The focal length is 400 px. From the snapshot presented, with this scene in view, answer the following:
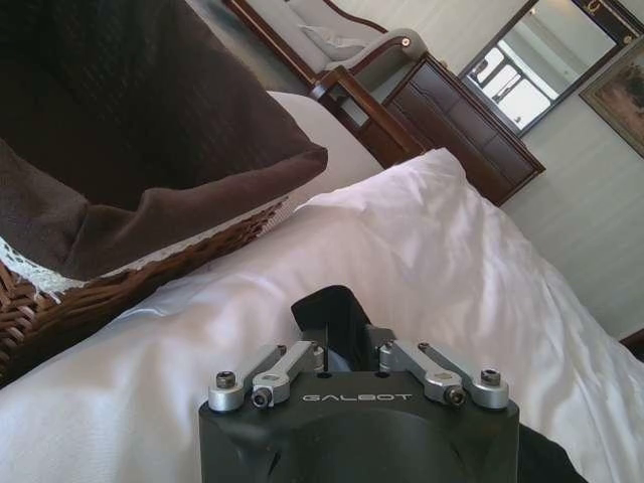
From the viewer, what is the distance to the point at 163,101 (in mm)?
480

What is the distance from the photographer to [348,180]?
1.181 metres

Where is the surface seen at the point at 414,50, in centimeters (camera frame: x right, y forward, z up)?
(59.6, 260.3, 129.3)

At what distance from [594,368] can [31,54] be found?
1087mm

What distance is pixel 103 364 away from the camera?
15.8 centimetres

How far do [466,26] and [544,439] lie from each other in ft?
10.817

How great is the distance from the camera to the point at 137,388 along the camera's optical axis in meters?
0.151

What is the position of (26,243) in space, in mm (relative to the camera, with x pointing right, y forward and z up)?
(-118, 157, 2)

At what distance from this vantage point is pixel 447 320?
471mm

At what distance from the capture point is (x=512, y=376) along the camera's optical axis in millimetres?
508

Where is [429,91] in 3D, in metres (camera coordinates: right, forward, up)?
(0.744, 2.792, 1.101)

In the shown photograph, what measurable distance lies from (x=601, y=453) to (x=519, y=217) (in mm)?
3082

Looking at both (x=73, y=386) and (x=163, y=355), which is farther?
(x=163, y=355)

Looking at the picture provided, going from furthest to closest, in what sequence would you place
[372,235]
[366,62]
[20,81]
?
[366,62] → [20,81] → [372,235]

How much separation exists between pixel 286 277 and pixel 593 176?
11.455 feet

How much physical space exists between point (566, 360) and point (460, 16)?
3087 millimetres

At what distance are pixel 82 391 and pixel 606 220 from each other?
3.701m

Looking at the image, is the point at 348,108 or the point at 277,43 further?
the point at 348,108

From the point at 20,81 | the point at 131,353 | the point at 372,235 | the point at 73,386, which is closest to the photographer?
the point at 73,386

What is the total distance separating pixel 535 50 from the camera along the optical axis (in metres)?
2.878

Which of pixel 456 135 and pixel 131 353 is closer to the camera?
pixel 131 353

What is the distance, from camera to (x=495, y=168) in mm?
2786

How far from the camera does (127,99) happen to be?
19.82 inches
